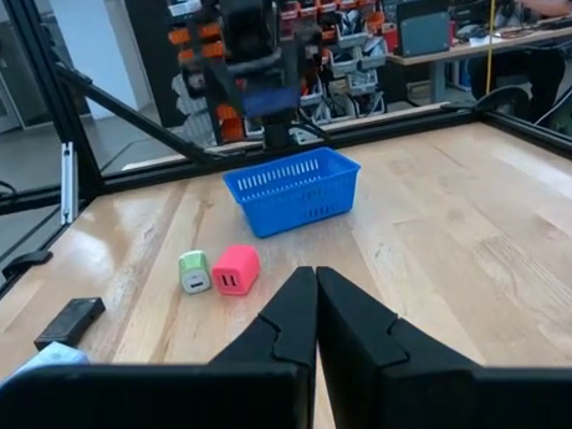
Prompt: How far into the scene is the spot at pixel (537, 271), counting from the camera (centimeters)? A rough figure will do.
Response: 34 cm

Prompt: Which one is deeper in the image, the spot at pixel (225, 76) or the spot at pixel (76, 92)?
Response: the spot at pixel (76, 92)

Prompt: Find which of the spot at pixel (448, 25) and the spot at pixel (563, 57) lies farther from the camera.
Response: the spot at pixel (563, 57)

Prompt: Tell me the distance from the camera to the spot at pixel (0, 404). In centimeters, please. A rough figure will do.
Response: 4 cm

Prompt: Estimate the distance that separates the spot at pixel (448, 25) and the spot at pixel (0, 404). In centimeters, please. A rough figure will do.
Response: 237 cm

